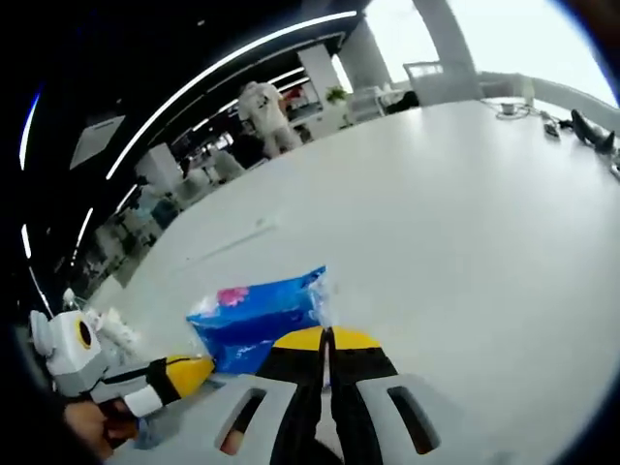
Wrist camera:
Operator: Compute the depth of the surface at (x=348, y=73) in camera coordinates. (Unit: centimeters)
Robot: Depth: 396.8 centimeters.
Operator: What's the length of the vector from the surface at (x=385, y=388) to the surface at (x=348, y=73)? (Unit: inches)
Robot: Roughly 228.6 inches.
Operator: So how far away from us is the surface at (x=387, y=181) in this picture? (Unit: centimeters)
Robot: Its depth is about 29.5 centimeters.
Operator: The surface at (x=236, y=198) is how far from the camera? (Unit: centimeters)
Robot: About 58.1 centimeters.
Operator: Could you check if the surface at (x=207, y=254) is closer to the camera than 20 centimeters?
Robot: no
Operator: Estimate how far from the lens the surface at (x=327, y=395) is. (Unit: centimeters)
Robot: Maybe 10.8 centimeters.
